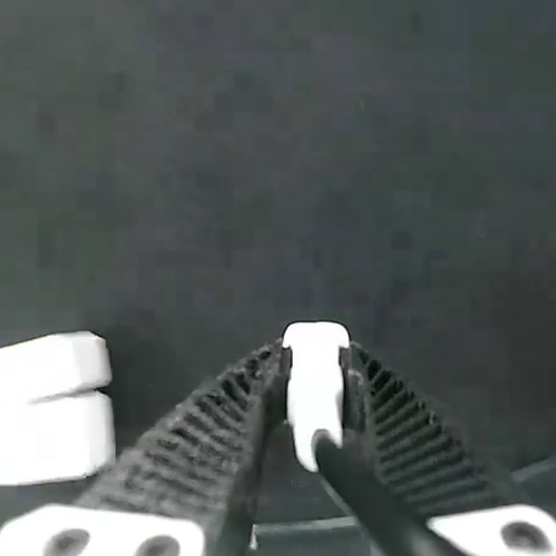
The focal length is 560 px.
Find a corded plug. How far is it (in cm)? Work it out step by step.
Pixel: (314, 400)
Edges: (287, 396), (343, 396)
Size in the image = 343 - 287 = 56 px
Physical size ≈ 1.2 cm
Distance from the camera = focal length * physical size / size in the image = 560 * 1.2 / 56 = 12.0 cm
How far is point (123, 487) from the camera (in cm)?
8.4
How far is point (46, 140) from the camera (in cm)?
23.9
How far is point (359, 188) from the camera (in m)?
0.224
